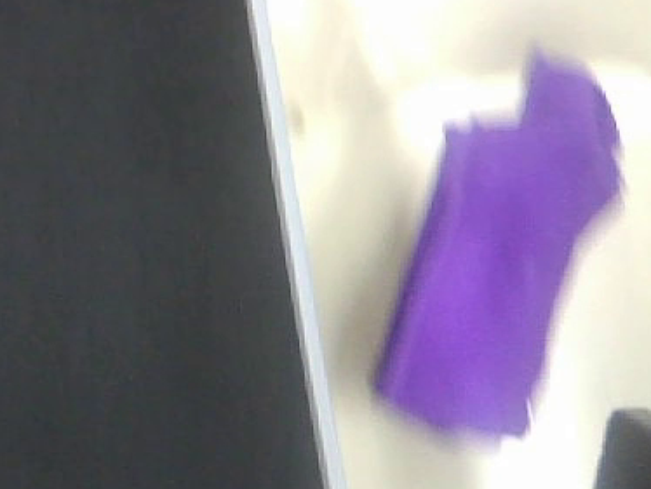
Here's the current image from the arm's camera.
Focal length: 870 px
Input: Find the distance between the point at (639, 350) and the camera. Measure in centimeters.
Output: 46
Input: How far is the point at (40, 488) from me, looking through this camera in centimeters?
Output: 41
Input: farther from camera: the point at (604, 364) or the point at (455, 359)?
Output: point at (604, 364)
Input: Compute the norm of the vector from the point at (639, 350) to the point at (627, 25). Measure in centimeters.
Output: 17
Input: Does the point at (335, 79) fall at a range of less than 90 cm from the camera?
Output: yes
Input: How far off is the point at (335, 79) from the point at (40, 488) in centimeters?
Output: 25
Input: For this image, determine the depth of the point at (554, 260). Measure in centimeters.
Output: 41
